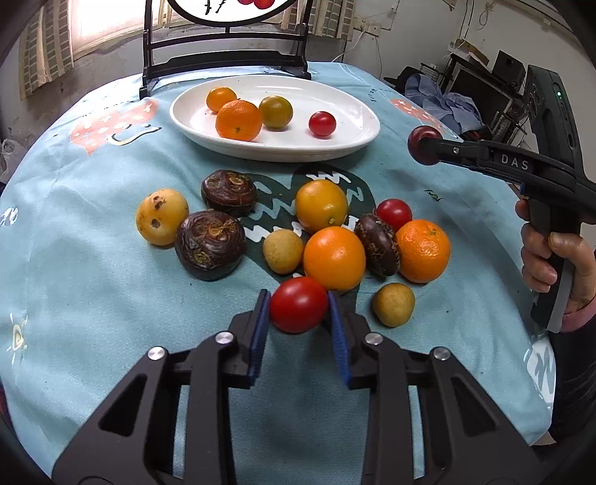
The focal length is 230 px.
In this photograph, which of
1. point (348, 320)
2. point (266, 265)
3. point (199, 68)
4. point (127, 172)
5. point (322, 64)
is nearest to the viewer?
point (348, 320)

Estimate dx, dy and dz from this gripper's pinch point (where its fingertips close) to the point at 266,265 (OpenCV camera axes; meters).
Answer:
(-0.020, -0.017, 0.014)

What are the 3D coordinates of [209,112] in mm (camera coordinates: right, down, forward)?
(-115, -162, 251)

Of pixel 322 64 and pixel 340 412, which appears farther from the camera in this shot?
pixel 322 64

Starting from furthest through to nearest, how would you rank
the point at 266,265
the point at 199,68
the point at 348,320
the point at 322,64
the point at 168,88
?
the point at 322,64 > the point at 199,68 > the point at 168,88 > the point at 266,265 > the point at 348,320

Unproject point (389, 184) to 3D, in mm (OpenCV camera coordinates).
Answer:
(95, -54, 221)

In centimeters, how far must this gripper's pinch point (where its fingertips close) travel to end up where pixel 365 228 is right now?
5.7

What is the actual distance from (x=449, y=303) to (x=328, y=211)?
0.119 meters

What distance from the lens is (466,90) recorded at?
36.47 inches

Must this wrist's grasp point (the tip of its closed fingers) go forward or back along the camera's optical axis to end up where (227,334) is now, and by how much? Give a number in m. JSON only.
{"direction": "back", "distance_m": 0.052}

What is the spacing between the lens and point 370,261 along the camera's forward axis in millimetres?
133

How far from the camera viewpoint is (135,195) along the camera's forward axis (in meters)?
0.157

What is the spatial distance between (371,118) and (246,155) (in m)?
0.180

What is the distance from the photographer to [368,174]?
8.88 inches

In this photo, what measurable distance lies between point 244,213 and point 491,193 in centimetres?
37.1

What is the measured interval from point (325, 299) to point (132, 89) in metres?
0.561

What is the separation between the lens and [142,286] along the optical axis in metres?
0.117

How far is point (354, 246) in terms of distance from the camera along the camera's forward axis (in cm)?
12.5

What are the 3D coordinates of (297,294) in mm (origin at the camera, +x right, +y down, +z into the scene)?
(0, 28, 107)

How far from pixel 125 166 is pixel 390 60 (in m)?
1.505

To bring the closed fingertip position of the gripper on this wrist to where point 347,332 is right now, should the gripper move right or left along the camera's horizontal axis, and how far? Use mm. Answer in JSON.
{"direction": "right", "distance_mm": 19}

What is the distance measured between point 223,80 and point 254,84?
0.053 m

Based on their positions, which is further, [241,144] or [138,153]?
[138,153]

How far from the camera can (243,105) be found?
182 mm

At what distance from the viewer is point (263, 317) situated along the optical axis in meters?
0.097

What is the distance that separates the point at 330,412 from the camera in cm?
9.3

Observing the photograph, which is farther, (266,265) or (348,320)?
(266,265)
